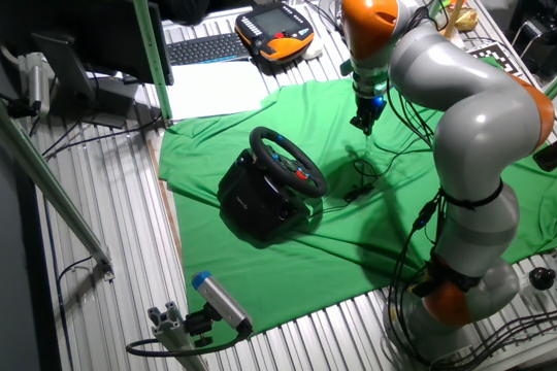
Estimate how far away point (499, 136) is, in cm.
74.9
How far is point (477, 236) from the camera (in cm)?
87.4
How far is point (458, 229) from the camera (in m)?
0.89
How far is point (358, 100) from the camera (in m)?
1.22
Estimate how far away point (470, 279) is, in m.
0.91
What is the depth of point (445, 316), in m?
0.95
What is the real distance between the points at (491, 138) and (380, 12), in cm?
39.4
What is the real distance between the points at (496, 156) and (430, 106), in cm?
19.4
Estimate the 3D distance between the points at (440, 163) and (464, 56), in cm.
21.8
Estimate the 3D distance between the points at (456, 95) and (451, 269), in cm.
33.8
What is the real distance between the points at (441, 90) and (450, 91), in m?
0.01
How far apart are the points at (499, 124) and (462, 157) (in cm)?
7.6
